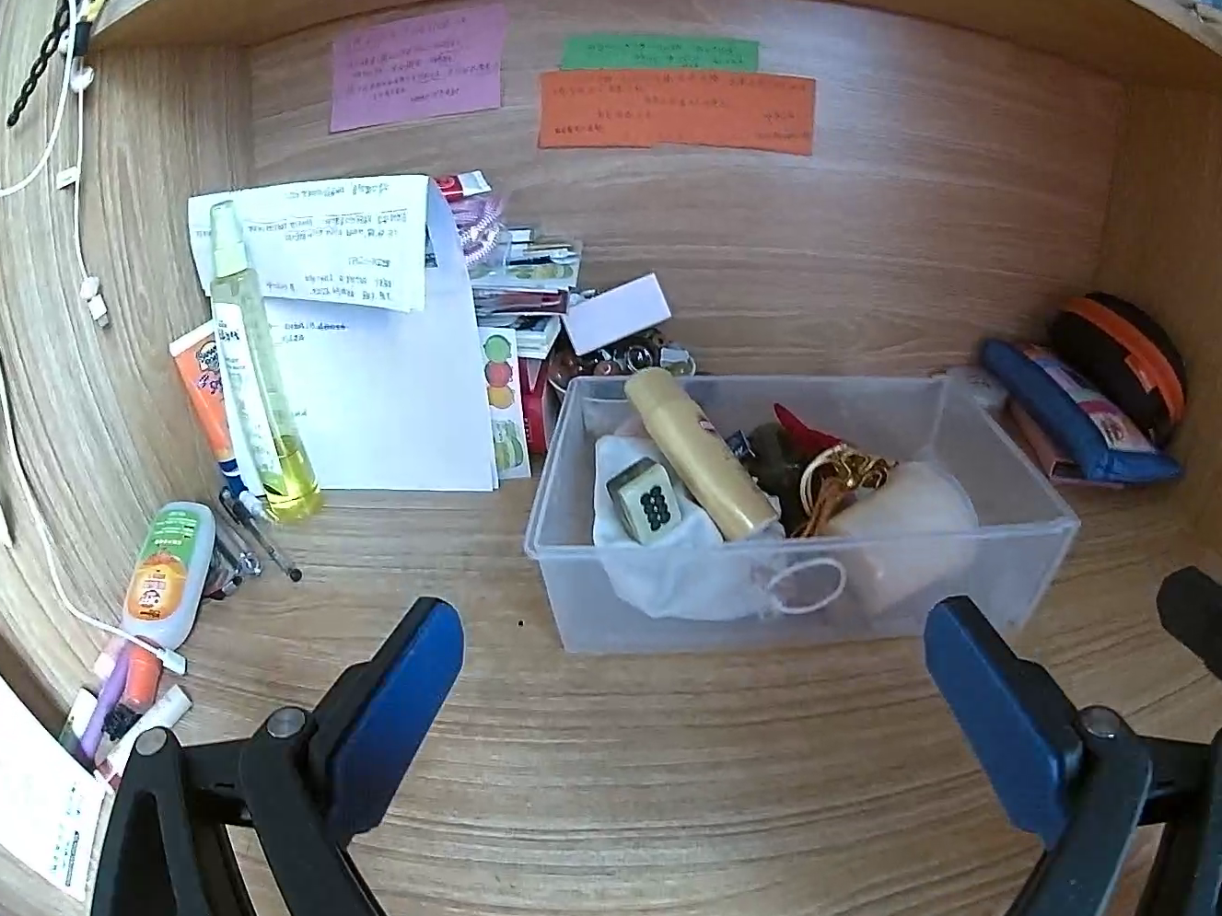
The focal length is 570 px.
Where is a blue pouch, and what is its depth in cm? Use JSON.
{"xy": [1076, 414], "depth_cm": 36.3}
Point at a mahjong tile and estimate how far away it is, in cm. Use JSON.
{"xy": [647, 499], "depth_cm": 25.2}
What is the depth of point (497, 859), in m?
0.163
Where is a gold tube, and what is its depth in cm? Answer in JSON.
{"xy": [700, 454], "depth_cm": 27.5}
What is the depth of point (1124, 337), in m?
0.360
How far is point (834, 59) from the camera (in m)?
0.350
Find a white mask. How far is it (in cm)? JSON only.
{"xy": [657, 584], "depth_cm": 22.9}
